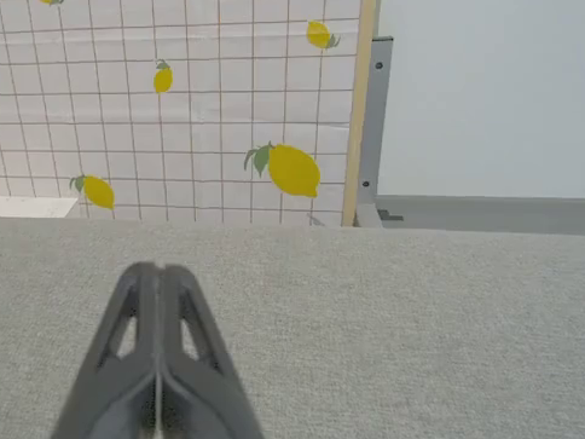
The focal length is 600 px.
I'd like the distance from the camera to the surface at (399, 246). Use cm.

45.8

Give me the depth of the surface at (487, 183). Use cm.

117.9

camera to the surface at (226, 165) distance pls
Use cm.

98.3

For this image, determine the depth of the surface at (122, 84). Use cm.

92.3

What is the depth value of the surface at (59, 97) (cm)?

93.2

So how far away from us is the surface at (190, 163) in this picture (cm)?

98.5

